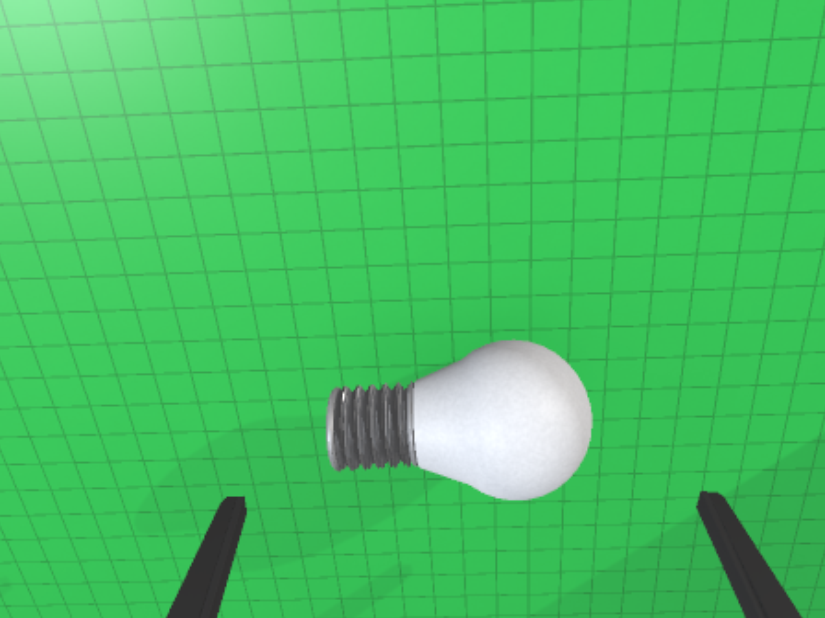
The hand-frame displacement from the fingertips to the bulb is 0.0 inches to the left, 0.6 inches up and 0.2 inches forward.
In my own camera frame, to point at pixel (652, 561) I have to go down.
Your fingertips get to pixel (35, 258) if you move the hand 3.5 inches to the left, 1.3 inches up and 1.4 inches forward.
